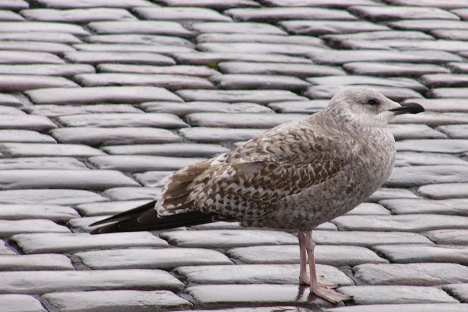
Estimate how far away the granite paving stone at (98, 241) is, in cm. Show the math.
Edges: (16, 243), (167, 242)
Physical size ≈ 23.9 cm
Size in the image = √((167 - 16)² + (243 - 242)²) = 151 px
Focal length ≈ 4870 px
Depth = focal length × physical size / size in the image = 4870 × 23.9 / 151 = 770.8 cm
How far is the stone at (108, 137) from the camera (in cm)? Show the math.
Edges: (52, 136), (180, 137)
Physical size ≈ 22.5 cm
Size in the image = √((180 - 52)² + (137 - 136)²) = 128 px
Depth = focal length × physical size / size in the image = 4870 × 22.5 / 128 = 856.1 cm
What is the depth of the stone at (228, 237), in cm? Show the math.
Edges: (163, 238), (297, 238)
Physical size ≈ 21.5 cm
Size in the image = 297 - 163 = 134 px
Depth = focal length × physical size / size in the image = 4870 × 21.5 / 134 = 781.4 cm
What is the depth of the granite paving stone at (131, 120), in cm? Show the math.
Edges: (57, 118), (183, 120)
Physical size ≈ 21.0 cm
Size in the image = √((183 - 57)² + (120 - 118)²) = 126 px
Depth = focal length × physical size / size in the image = 4870 × 21.0 / 126 = 811.7 cm
